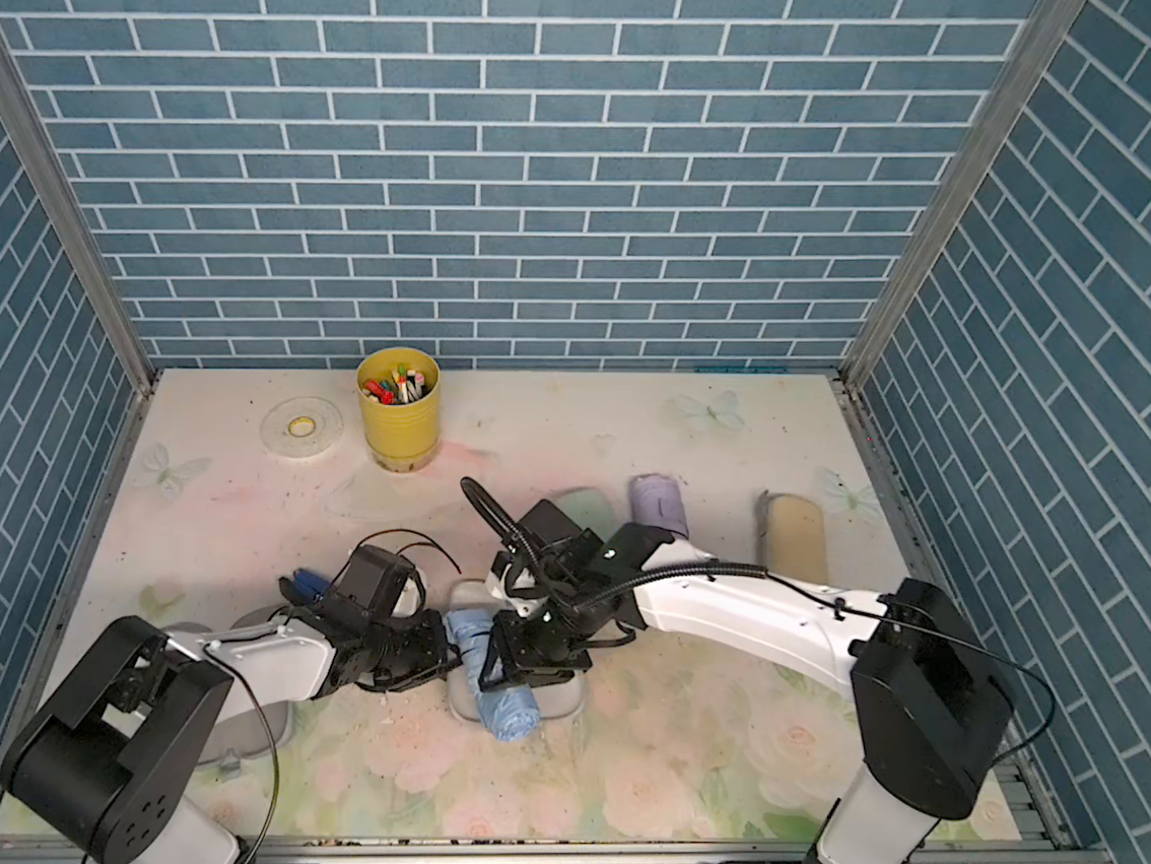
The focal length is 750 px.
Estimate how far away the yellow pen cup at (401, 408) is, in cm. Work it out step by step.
Real size ≈ 10.6 cm
Edge pixels: (361, 408), (441, 408)
Size in pixels = 441 - 361 = 80 px
Distance = focal length · real size / size in pixels = 750 · 10.6 / 80 = 99.4 cm
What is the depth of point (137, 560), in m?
1.022
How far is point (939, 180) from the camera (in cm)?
100.9
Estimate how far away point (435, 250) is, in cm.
108.5
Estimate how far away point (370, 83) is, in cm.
90.3
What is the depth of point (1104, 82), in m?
0.788
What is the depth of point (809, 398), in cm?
122.4
